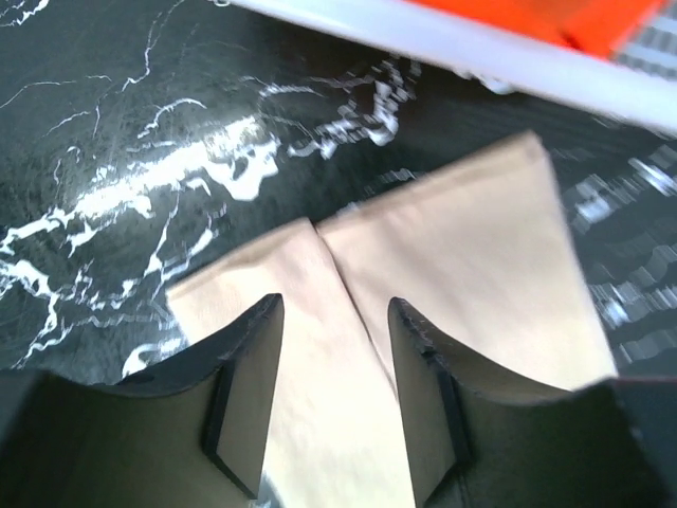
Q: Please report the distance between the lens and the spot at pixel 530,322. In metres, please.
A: Close to 0.242 metres.
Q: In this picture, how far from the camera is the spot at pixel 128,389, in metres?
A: Its depth is about 0.065 metres.
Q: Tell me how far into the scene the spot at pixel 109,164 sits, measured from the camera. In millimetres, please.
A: The depth is 222 millimetres.
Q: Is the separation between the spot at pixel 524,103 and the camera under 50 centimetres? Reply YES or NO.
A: YES
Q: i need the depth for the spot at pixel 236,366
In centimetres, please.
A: I'd say 8.9 centimetres.
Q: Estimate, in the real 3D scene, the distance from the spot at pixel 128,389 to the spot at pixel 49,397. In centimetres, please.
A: Somewhere around 2.9 centimetres.
